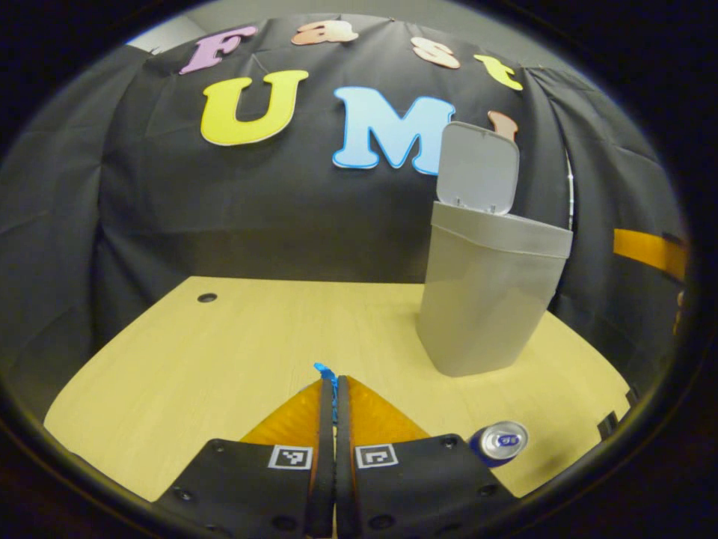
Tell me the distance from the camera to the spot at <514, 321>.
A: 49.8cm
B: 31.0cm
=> B
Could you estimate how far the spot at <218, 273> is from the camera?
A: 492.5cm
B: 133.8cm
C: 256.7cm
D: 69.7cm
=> D
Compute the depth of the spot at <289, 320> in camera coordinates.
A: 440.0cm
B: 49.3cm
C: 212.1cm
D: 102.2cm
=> B
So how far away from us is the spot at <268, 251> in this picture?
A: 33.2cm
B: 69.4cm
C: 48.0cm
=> B
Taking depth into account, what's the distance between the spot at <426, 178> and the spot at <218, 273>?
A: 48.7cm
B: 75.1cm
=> B
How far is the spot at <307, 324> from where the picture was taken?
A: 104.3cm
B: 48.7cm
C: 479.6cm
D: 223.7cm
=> B
